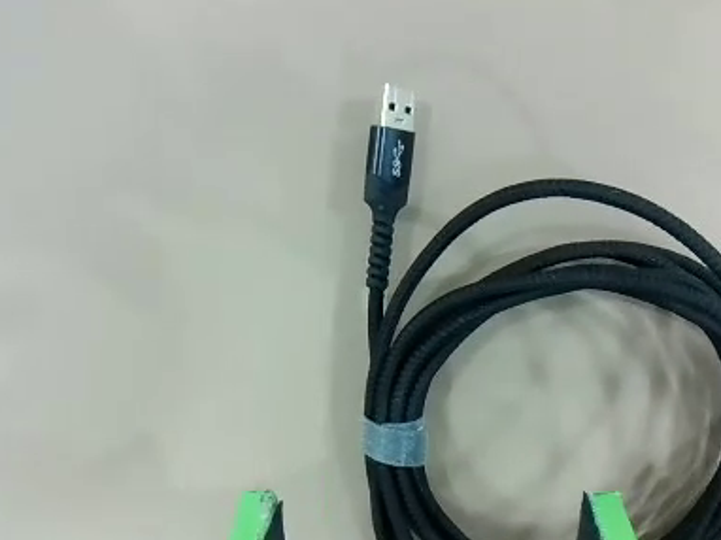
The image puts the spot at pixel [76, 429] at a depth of 0.218 m.
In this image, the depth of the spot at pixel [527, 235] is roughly 0.203 m.
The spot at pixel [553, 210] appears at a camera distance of 0.203 m.
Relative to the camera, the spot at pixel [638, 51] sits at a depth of 0.198 m.
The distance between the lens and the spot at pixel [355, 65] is 0.206 m.
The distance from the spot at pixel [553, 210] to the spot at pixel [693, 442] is 0.090 m.
